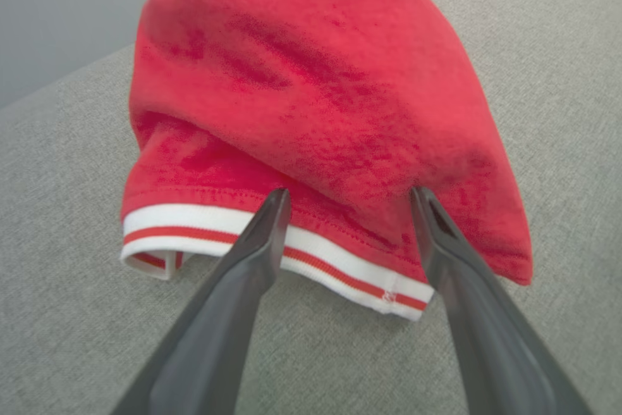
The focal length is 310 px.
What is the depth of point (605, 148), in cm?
19.8
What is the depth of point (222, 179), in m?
0.11
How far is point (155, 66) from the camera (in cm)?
10.9
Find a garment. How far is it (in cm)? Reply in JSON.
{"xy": [306, 90], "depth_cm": 9.7}
